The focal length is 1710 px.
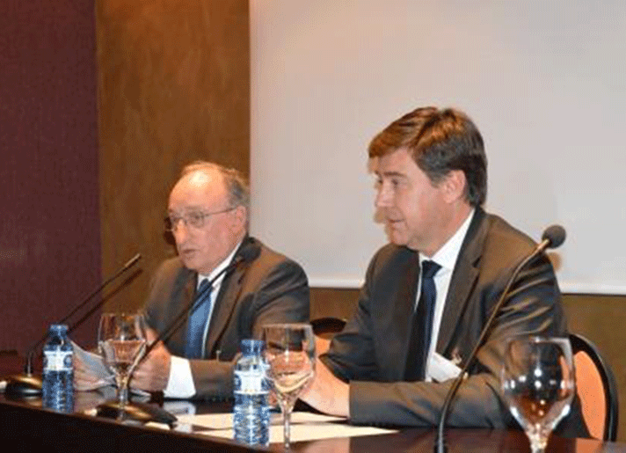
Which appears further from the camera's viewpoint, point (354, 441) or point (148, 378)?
point (148, 378)

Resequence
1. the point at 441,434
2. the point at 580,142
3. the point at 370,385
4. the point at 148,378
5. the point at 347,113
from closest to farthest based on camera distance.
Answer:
the point at 441,434 < the point at 370,385 < the point at 148,378 < the point at 580,142 < the point at 347,113

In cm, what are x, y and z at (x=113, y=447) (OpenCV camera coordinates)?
(-40, 44, 341)

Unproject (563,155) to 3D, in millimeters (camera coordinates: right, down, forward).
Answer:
(834, -237, 5693)

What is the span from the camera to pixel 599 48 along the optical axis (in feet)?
18.2

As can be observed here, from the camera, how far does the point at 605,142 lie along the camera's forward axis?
552 centimetres

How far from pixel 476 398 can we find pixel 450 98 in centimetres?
272

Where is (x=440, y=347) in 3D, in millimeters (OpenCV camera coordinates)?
(310, 294, 4138)

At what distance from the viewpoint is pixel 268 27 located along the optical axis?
7.38 m

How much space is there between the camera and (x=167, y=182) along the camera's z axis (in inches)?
322

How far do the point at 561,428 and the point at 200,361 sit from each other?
3.84 ft

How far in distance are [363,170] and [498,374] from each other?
3018mm

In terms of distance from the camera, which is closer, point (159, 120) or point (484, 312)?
point (484, 312)

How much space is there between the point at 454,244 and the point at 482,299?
330 millimetres

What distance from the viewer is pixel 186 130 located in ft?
26.3

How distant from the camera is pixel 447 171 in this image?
439 centimetres

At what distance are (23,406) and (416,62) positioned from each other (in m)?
2.92

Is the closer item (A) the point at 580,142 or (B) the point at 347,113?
(A) the point at 580,142

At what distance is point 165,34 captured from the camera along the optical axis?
26.8 ft

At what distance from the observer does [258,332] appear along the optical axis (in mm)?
5067

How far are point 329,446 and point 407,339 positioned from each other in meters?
1.28

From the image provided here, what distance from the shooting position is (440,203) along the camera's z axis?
14.5 ft

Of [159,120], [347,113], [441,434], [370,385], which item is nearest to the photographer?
[441,434]
